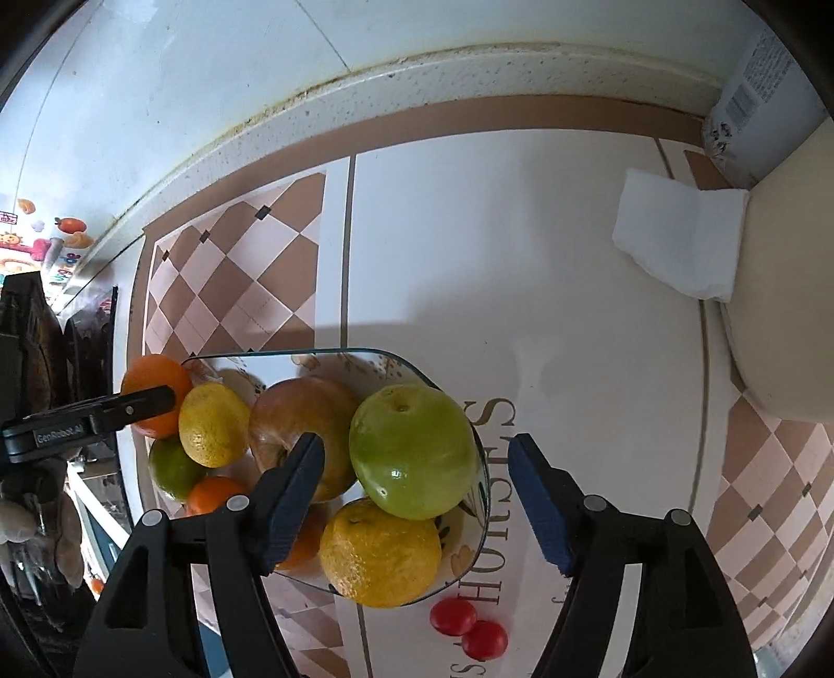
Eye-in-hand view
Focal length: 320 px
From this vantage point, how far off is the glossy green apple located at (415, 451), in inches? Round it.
5 in.
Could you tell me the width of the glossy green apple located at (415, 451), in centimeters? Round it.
5 cm.
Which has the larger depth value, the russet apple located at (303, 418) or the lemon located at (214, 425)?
The lemon.
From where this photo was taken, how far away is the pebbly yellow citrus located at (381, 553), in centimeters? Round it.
12 cm.
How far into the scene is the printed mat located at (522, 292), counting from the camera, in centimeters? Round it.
17 cm.
